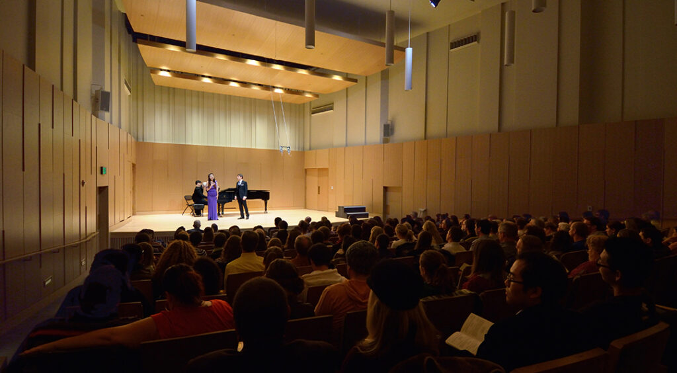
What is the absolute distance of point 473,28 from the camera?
1092 centimetres

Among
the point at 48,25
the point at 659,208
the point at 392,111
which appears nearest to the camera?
the point at 48,25

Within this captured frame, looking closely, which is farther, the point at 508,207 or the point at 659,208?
the point at 508,207

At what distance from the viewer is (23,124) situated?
4.26 metres

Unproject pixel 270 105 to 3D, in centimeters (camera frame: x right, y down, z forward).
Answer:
(-314, -372, 1686)

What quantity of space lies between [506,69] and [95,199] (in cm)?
1048

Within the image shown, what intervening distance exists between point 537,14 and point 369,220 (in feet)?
24.3

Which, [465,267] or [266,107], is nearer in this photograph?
[465,267]

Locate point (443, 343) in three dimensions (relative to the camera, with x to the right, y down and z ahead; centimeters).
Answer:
(65, 97, 226)

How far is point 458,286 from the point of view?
3031 mm

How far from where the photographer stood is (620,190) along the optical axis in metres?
8.03

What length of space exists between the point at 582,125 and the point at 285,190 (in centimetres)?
1177

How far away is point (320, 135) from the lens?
17.0 m

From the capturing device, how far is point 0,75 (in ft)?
12.3

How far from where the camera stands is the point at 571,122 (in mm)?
8773

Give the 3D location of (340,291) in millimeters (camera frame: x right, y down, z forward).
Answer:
(14, 647, 2264)

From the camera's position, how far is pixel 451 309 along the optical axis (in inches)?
86.3

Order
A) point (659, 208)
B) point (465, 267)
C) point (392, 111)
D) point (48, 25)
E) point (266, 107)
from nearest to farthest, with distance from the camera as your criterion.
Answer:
1. point (465, 267)
2. point (48, 25)
3. point (659, 208)
4. point (392, 111)
5. point (266, 107)

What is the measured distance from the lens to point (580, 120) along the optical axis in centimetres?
862

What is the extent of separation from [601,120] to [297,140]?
40.1 feet

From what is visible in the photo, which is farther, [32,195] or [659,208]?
[659,208]

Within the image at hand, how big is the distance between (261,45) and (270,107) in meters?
6.94

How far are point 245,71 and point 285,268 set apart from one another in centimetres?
1087
